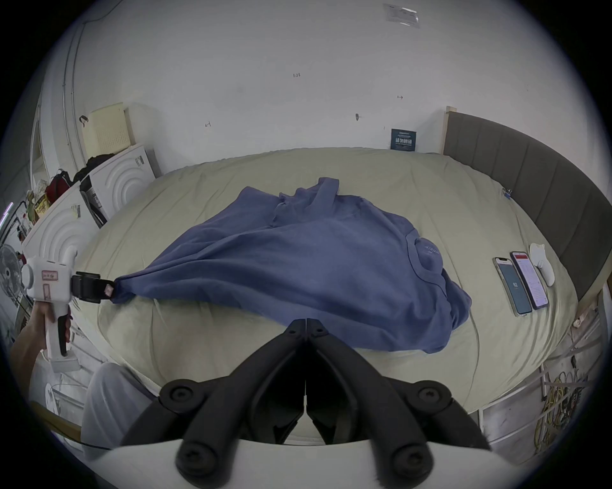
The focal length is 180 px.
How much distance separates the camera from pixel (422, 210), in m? 0.385
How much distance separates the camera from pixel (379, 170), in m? 0.590
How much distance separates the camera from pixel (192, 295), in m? 0.235
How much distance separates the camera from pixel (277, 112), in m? 0.902
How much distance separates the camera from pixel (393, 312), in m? 0.192
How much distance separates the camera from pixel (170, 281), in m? 0.248
